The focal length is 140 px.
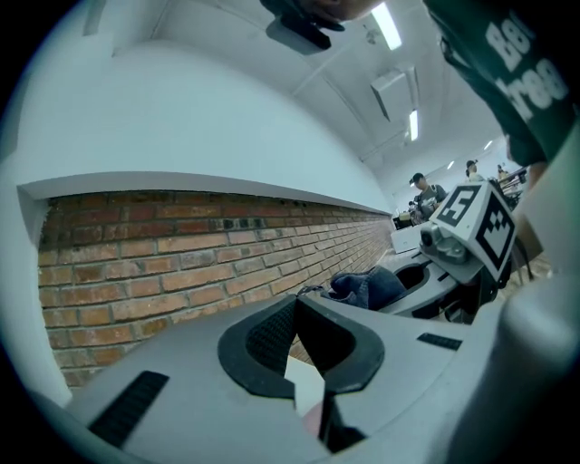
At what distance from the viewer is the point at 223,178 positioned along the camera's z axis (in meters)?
0.41

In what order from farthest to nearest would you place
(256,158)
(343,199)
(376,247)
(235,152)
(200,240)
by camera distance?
(376,247) > (343,199) > (256,158) > (235,152) > (200,240)

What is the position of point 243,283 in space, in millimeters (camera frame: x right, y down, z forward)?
(-177, 191, 467)

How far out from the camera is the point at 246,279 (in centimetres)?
48.2

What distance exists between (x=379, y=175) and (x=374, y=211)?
2640mm

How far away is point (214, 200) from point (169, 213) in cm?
17.4

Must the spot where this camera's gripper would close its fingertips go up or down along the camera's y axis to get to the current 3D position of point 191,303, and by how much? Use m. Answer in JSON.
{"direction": "down", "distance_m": 0.166}

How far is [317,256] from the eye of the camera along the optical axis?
795 mm

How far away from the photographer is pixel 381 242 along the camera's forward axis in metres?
2.01

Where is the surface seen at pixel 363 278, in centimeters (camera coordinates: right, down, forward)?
(8.6, 5.7, 14.8)

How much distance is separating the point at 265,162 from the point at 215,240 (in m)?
0.39

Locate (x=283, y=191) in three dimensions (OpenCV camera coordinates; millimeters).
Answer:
(-41, -184, 625)

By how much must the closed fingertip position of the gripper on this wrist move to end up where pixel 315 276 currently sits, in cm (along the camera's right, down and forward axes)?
(12.3, 20.0, 61.7)

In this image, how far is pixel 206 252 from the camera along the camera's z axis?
420 mm

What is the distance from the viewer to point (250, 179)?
0.47 metres

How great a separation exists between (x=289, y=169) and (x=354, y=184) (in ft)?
3.56

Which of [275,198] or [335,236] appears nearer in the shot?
[275,198]

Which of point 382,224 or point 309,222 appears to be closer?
point 309,222

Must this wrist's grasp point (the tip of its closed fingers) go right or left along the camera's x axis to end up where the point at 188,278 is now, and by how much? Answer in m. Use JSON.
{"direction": "left", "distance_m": 0.331}

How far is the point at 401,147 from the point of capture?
3008 mm

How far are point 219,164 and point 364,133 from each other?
3.20 meters

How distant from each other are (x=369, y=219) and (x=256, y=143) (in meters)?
1.88

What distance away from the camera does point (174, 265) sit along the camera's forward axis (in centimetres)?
33.9

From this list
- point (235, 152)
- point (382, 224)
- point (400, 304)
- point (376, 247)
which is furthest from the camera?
point (382, 224)

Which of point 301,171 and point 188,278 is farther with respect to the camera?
point 301,171

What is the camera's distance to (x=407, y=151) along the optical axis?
291.5 cm

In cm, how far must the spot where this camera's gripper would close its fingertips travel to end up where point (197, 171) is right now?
43.6
